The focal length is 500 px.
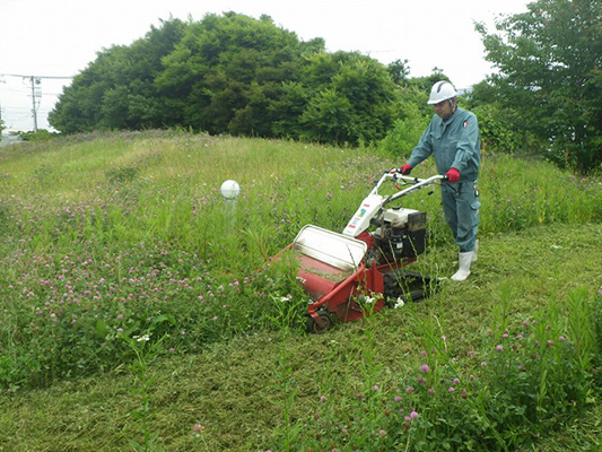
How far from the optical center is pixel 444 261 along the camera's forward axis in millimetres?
5368

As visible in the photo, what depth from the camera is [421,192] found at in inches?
280

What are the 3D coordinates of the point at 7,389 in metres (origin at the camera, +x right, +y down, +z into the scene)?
(-1.88, 1.05, 3.24)

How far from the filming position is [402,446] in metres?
2.23

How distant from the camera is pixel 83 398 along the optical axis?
3.11 metres

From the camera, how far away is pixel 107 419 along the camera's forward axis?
2904mm

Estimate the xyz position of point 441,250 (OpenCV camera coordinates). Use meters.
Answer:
(1.67, 0.29, 5.88)

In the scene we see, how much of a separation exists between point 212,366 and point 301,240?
5.20 ft

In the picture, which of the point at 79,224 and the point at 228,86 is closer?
the point at 79,224

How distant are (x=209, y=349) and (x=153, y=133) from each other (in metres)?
14.7

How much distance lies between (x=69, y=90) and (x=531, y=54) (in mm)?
29157

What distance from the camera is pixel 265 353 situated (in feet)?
11.7

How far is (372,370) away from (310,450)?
53cm

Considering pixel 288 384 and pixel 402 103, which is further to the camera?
pixel 402 103

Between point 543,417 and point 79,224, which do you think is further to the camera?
point 79,224

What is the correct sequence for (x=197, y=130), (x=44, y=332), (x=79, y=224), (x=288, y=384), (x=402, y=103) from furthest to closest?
(x=197, y=130), (x=402, y=103), (x=79, y=224), (x=44, y=332), (x=288, y=384)

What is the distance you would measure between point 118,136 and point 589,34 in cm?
1477

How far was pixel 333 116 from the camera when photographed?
590 inches

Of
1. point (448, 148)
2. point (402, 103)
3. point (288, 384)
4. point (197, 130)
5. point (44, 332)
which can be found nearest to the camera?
point (288, 384)

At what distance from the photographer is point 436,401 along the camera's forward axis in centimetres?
238

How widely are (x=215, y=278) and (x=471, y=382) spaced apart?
8.14 ft

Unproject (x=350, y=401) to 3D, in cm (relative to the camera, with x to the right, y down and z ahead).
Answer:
(28, 99, 280)

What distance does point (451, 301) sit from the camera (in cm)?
429
